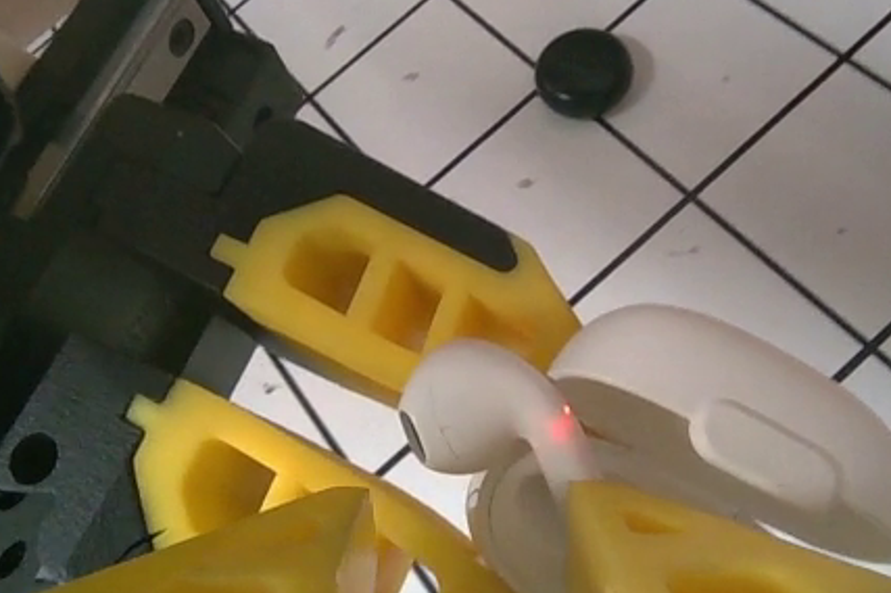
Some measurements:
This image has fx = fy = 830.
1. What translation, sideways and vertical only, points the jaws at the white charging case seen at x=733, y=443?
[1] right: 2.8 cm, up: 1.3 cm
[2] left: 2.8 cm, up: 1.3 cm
[1]
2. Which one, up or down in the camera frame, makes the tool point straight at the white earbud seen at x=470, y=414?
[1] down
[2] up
[2]
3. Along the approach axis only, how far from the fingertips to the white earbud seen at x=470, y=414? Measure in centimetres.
0.7 cm
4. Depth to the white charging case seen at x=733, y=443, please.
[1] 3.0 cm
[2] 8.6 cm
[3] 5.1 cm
[2]
